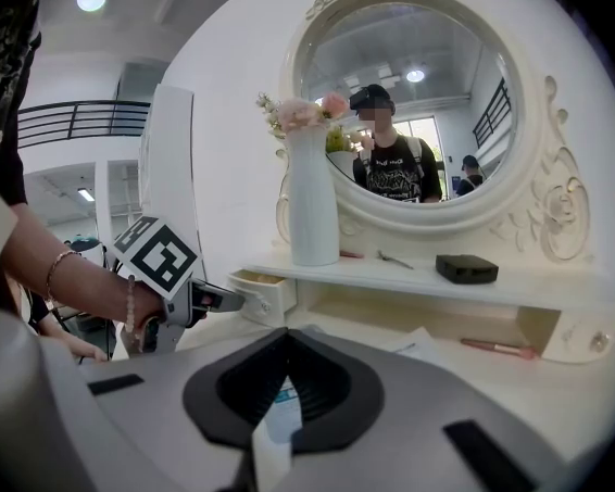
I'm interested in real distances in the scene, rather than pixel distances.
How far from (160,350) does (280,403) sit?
0.153m

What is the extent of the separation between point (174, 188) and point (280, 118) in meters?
0.832

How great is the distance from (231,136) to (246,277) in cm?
51.7

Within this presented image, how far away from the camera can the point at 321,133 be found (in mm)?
250

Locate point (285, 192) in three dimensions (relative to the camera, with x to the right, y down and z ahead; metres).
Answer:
(-0.054, -0.132, 0.392)

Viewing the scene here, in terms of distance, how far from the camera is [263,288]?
0.784 ft

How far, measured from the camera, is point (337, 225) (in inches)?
11.28

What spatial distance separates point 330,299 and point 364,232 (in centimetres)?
15.2

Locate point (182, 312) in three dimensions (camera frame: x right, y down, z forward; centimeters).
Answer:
(-13.4, 7.1, 14.0)

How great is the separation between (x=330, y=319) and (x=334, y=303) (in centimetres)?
5.5

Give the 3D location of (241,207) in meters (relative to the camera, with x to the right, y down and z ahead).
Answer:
(-0.223, -0.131, 0.528)

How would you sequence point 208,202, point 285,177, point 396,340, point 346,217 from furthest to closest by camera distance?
1. point 208,202
2. point 285,177
3. point 346,217
4. point 396,340

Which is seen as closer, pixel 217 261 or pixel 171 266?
pixel 171 266

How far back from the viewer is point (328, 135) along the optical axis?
35.4cm

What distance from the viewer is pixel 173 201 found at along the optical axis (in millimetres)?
716

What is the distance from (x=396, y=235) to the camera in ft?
0.885

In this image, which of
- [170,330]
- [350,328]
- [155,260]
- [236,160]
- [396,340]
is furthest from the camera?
[236,160]

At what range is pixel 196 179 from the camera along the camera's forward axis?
757 mm

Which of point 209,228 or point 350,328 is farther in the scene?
point 209,228

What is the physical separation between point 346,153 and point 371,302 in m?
0.335

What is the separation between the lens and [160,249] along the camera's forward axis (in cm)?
12.6

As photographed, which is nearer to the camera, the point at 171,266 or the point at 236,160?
the point at 171,266

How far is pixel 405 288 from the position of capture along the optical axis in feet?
0.585
